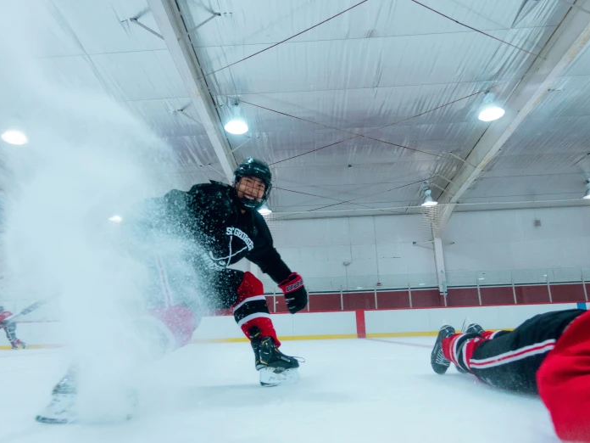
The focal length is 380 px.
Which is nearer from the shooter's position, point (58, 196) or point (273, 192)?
point (58, 196)

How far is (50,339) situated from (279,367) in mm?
5331

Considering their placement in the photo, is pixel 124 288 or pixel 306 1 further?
pixel 306 1

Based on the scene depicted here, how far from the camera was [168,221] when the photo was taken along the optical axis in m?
1.79

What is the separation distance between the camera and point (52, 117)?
5.20 m

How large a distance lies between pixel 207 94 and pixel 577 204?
1335cm

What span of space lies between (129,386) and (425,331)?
657cm

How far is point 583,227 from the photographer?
13245mm

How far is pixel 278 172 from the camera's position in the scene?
963 centimetres

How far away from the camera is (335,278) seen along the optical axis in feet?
37.7

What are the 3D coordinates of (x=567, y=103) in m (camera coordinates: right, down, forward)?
(5.27, -2.27, 7.42)

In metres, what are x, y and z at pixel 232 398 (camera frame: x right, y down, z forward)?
(-0.26, 0.73, 1.56)

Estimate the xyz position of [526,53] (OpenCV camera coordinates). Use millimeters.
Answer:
(3717, -2700, 6144)

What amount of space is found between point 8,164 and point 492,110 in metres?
10.0

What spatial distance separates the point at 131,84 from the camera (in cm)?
624

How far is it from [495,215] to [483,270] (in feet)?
6.65

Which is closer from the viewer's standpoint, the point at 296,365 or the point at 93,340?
the point at 93,340

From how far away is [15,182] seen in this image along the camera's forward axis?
2864 mm

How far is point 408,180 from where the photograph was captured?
10.6 meters

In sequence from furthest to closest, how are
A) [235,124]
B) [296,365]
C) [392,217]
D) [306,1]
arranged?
[392,217], [235,124], [306,1], [296,365]

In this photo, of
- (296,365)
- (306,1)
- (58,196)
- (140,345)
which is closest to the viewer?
(140,345)

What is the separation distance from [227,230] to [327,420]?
3.45ft

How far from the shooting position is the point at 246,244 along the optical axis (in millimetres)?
2097
